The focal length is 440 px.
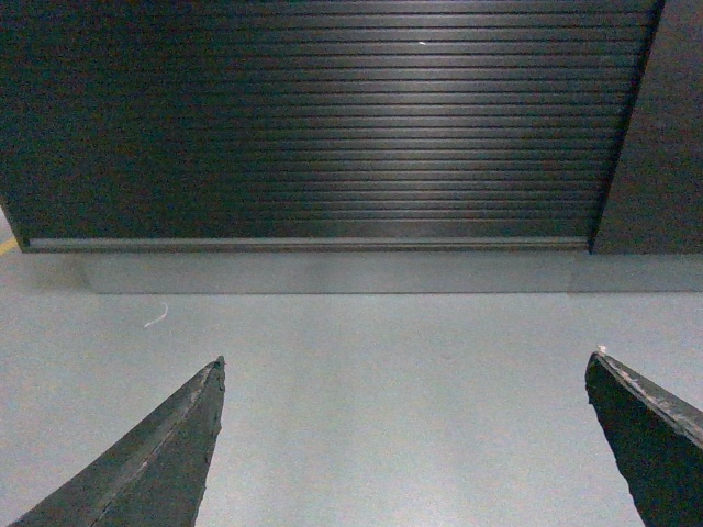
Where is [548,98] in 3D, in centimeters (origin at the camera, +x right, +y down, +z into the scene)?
(36.4, -33.6, 84.6)

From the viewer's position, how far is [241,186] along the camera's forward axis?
3.070 ft

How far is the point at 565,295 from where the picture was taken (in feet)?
3.626

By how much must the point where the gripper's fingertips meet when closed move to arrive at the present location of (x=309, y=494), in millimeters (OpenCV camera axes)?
(-87, 323, 582)

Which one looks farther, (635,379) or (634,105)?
(634,105)

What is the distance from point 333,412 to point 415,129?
572 mm

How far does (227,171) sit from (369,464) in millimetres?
635

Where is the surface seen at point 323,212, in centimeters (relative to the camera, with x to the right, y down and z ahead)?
(-7.9, -13.1, 96.6)

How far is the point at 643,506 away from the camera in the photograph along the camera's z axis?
0.082 m

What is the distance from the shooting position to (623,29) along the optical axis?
779 mm

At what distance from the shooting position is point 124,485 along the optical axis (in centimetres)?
6.6

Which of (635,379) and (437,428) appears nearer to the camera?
(635,379)

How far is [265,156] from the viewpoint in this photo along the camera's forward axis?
35.75 inches

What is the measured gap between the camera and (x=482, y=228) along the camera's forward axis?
0.978 meters

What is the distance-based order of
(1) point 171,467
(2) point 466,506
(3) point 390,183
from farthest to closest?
(3) point 390,183, (2) point 466,506, (1) point 171,467

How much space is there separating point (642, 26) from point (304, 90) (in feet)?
2.023

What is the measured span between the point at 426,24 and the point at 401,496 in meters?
0.804

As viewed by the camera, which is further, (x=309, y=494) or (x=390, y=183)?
(x=390, y=183)

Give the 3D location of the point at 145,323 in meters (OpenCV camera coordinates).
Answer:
(-0.503, 0.120, 1.034)

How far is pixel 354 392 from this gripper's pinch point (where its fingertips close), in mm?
780

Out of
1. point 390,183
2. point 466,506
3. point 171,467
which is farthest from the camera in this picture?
point 390,183

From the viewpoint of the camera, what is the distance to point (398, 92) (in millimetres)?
848

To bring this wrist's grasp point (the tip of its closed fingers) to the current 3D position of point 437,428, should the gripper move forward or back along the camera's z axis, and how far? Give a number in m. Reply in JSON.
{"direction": "forward", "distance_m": 0.678}

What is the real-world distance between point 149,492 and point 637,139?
3.351 ft

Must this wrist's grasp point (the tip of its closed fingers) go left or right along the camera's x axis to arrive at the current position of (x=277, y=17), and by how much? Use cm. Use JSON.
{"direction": "left", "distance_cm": 15.6}

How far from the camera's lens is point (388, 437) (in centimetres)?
76.6
